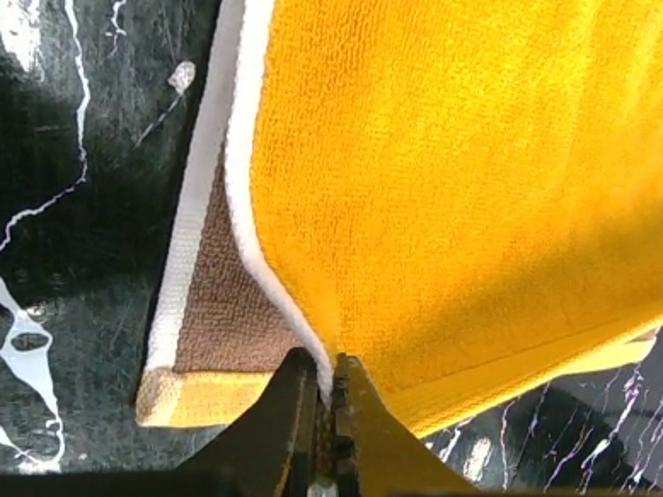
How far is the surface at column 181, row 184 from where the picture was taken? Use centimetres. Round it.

15 cm

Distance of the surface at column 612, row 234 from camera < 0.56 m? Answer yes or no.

yes

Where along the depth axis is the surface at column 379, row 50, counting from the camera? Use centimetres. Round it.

15 cm

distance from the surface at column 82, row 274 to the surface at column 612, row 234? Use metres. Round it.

0.17 m

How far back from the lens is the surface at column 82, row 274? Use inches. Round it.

6 in

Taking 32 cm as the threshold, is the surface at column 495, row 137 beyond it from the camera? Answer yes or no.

no

